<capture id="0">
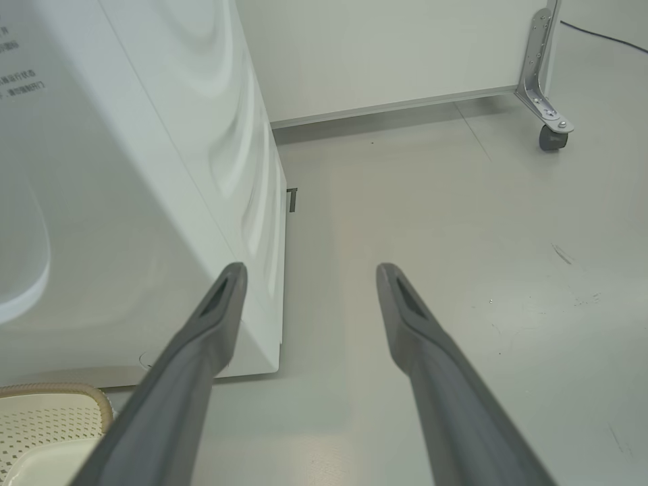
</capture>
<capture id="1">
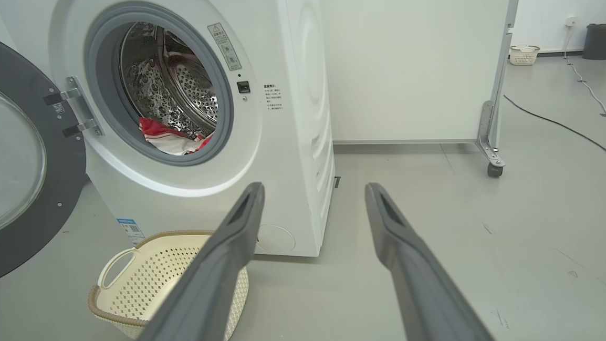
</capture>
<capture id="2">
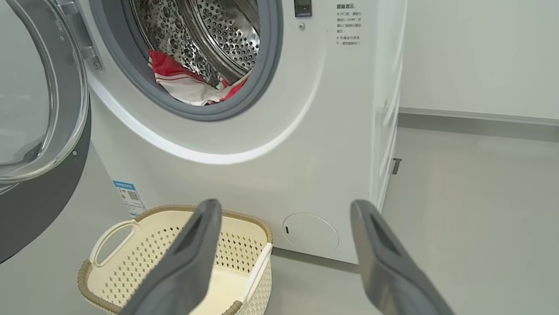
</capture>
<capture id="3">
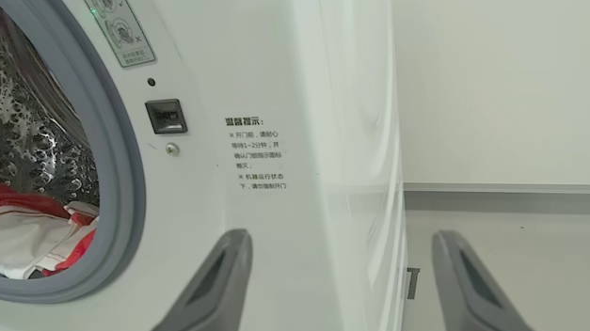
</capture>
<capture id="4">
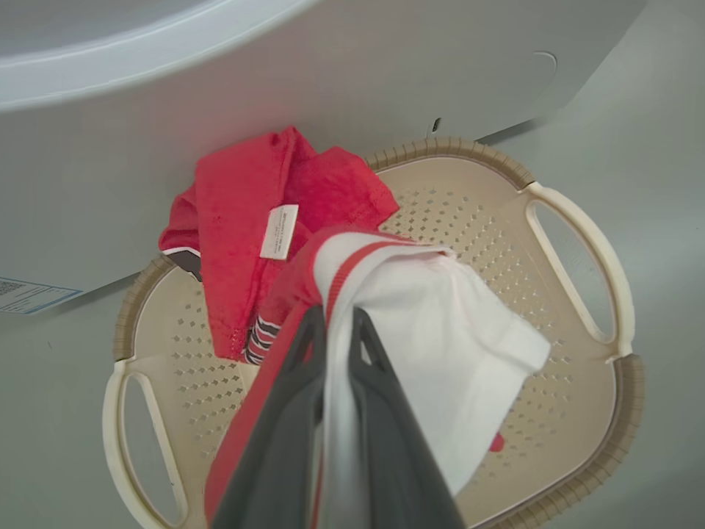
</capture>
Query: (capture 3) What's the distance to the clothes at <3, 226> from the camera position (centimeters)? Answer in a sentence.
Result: The clothes at <3, 226> sit 45.0 centimetres from the camera.
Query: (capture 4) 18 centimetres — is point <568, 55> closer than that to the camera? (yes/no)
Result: no
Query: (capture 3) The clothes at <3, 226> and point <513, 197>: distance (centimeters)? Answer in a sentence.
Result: Between the clothes at <3, 226> and point <513, 197>, the distance is 87.9 centimetres.
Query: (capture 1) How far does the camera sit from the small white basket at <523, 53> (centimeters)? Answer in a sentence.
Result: The small white basket at <523, 53> appears at a camera distance of 207.6 centimetres.
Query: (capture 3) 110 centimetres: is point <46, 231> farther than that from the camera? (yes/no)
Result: no
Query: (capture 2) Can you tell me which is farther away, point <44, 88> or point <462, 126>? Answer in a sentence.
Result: Between point <44, 88> and point <462, 126>, the more distant from the lens is point <462, 126>.
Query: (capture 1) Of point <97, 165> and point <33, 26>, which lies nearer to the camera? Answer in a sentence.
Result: Out of point <97, 165> and point <33, 26>, closest to the camera is point <33, 26>.
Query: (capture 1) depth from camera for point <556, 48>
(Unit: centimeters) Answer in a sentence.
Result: The camera's distance to point <556, 48> comes out to 234.1 centimetres.
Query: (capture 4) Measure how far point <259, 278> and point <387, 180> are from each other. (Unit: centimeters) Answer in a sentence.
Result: The estimated distance from point <387, 180> to point <259, 278> is 11.2 centimetres.
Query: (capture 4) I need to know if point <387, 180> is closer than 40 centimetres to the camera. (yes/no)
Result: yes
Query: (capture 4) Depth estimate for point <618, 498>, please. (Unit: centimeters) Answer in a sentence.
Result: Point <618, 498> sits 30.3 centimetres from the camera.
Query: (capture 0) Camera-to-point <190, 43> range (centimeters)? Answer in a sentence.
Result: The estimated depth of point <190, 43> from the camera is 27.2 centimetres.
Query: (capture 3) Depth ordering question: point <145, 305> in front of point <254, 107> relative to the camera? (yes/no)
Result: no
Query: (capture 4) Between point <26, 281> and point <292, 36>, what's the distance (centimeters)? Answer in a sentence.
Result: Point <26, 281> and point <292, 36> sit about 28.0 centimetres from each other.
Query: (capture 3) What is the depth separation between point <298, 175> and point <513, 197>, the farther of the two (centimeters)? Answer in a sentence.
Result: Taking point <298, 175> as the reference, point <513, 197> is farther away by 68.1 centimetres.
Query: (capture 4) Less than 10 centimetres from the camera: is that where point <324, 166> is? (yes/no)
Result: no
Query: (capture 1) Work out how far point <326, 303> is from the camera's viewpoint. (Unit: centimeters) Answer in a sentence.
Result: Measured from the camera, point <326, 303> is 56.4 centimetres away.
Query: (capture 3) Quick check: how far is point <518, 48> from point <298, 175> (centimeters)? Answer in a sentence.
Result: The segment joining point <518, 48> and point <298, 175> has a length of 62.4 centimetres.
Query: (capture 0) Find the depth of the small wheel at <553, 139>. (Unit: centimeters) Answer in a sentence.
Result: In camera coordinates, the small wheel at <553, 139> has a depth of 68.1 centimetres.
